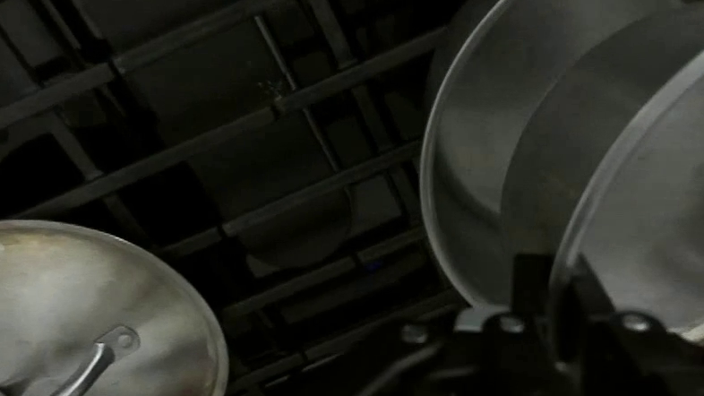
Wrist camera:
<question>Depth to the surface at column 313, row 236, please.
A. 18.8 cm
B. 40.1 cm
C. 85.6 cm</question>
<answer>B. 40.1 cm</answer>
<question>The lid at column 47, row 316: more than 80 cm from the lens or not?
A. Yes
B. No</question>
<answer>B. No</answer>
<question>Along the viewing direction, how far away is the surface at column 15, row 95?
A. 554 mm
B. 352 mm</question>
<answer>B. 352 mm</answer>
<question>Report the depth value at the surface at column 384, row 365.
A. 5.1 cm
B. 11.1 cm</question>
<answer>B. 11.1 cm</answer>
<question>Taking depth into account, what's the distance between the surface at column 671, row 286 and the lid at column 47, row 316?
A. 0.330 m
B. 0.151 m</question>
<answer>A. 0.330 m</answer>
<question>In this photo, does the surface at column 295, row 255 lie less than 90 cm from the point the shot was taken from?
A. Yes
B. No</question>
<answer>A. Yes</answer>
